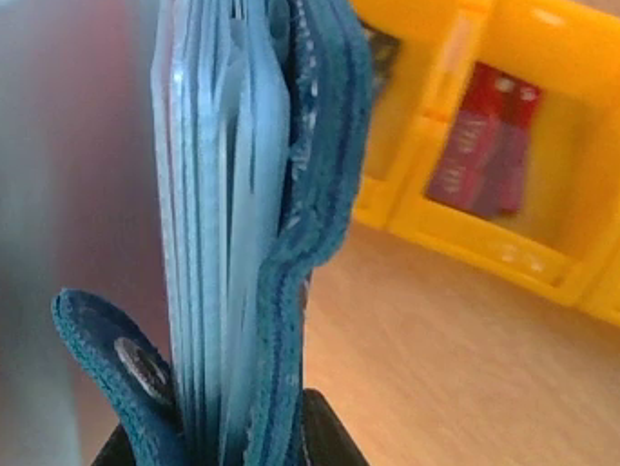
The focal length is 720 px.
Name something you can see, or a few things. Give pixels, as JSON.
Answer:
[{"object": "card holder", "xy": [62, 107]}]

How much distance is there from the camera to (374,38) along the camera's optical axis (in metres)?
0.526

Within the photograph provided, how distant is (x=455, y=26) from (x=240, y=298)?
1.361ft

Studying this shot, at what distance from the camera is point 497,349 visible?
0.459 m

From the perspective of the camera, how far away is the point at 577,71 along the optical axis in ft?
1.665

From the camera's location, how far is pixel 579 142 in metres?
0.517

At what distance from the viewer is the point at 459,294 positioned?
0.468 m

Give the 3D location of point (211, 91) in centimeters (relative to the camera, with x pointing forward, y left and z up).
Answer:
(6.0, 0.9, 1.2)

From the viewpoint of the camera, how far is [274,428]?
0.072 m

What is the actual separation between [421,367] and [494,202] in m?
0.120

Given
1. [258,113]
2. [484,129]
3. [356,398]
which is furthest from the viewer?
[484,129]

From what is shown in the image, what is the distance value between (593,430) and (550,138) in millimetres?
193

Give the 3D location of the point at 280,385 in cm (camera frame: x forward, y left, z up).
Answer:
(7.0, 0.3, -1.5)

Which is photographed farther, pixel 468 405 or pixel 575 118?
pixel 575 118

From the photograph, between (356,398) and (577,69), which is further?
(577,69)

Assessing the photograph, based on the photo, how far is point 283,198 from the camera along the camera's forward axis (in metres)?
0.066

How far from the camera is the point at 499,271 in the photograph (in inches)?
17.50

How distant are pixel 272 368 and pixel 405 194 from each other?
1.212 ft
